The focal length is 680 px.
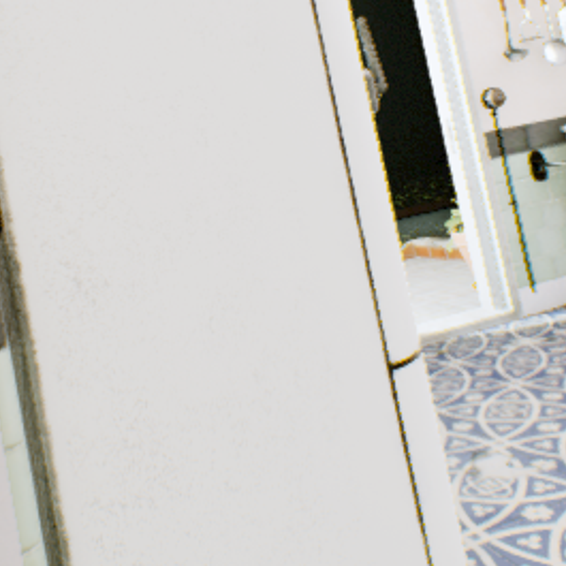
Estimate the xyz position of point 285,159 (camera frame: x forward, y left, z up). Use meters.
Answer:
(1.35, 0.00, 0.25)

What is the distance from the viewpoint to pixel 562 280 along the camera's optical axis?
449 cm

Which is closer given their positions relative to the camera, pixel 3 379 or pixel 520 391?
pixel 3 379

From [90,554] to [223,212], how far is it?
0.64 m

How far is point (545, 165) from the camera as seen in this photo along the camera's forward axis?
428 cm

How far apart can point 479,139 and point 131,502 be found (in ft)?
11.4

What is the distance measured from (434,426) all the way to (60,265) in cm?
85

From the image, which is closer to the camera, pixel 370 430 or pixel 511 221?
pixel 370 430

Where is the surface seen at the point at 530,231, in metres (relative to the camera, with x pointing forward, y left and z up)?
(4.39, -1.48, 0.35)

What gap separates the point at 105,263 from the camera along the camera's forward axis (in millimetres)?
1245

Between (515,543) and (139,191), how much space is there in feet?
5.11

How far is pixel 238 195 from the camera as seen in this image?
1.33 metres

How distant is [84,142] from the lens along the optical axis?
1.21 metres

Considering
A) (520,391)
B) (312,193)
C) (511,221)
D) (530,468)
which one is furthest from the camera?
(511,221)

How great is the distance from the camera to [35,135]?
1172 millimetres

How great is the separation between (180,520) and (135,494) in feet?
0.32

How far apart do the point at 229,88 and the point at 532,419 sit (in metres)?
2.16

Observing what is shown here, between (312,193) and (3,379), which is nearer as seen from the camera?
(3,379)

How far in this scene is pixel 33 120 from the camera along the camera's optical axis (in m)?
1.17

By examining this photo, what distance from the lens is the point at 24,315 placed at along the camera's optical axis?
1202mm

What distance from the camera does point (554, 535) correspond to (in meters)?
2.21

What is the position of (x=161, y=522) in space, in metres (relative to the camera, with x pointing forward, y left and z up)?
(1.33, 0.23, -0.41)

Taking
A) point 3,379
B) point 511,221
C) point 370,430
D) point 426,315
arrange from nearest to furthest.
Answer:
point 3,379
point 370,430
point 511,221
point 426,315
